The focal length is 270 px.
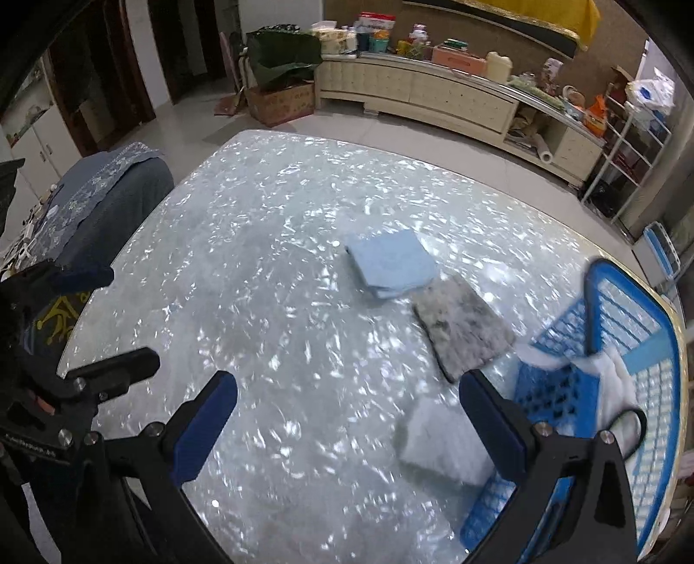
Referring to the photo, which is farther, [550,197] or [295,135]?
[550,197]

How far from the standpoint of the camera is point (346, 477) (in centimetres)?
17.1

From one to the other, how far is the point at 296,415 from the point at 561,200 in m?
1.558

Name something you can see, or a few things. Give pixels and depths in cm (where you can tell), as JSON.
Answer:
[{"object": "folded light-blue cloth", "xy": [391, 262], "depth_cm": 25.7}, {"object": "pale grey folded cloth", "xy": [437, 438], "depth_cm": 18.4}, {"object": "blue basket", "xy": [624, 329]}, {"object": "black ring", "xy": [630, 431]}, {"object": "mottled grey cloth", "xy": [463, 326], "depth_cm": 22.2}, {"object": "table", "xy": [268, 260], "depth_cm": 26.7}]

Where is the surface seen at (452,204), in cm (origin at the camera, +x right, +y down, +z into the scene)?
(13.5, -11.7, 31.3)

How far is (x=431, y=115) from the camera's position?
3.743 feet

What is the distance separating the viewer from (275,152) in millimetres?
369

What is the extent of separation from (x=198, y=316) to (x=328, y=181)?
229mm

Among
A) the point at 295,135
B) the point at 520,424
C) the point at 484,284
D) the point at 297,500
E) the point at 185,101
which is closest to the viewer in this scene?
the point at 520,424

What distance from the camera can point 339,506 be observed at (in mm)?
158

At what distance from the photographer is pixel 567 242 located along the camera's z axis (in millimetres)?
294

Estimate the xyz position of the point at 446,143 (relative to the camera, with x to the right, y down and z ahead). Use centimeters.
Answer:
(50.8, -78.9, 115.6)

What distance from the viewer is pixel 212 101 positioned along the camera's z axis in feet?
5.338

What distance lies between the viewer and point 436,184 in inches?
13.12

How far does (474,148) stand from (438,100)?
1.059 ft

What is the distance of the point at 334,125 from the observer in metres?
1.209

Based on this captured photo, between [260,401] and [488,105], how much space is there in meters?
1.513

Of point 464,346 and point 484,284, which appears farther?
point 484,284
